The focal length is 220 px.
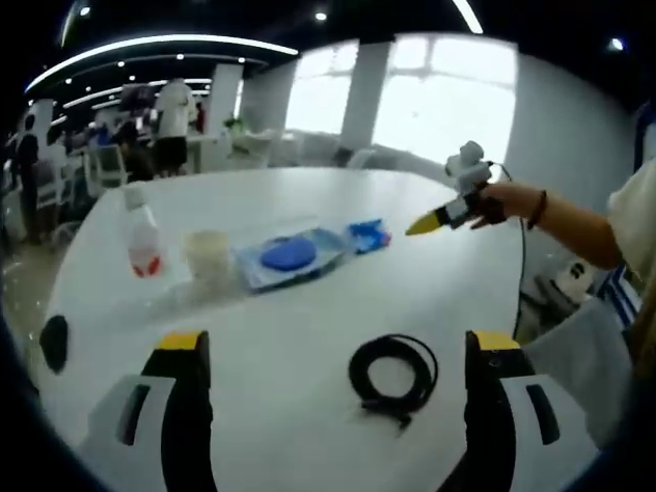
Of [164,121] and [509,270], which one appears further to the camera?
[164,121]

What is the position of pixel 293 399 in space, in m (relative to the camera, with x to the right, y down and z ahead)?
(-0.038, 0.160, 0.189)

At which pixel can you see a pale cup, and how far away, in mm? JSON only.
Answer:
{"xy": [208, 253], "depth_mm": 260}

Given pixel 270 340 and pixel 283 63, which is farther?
pixel 283 63

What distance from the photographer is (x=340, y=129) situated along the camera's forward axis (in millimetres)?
3046

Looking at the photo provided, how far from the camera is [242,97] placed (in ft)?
16.411

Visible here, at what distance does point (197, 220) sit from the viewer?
479 millimetres

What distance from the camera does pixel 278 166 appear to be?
103.20 inches

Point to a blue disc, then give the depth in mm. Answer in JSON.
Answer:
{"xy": [291, 253], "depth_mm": 403}

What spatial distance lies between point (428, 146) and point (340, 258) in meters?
2.374

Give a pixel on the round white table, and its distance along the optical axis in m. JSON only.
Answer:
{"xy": [306, 319], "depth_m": 0.295}

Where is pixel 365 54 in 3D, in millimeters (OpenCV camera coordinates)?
(531, -2829, 2315)

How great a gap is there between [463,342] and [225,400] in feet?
1.108

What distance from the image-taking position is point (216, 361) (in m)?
0.206

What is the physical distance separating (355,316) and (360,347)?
0.200ft

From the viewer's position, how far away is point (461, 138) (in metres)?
1.844

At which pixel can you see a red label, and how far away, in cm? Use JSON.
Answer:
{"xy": [152, 267], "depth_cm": 21.0}

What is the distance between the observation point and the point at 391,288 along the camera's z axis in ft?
1.258

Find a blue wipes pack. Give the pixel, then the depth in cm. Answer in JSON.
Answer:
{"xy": [366, 236], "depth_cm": 52.0}

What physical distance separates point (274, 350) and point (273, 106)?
531.4cm

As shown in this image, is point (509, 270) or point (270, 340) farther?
point (509, 270)

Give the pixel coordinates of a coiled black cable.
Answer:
(394, 373)

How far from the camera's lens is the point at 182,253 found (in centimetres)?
35.9
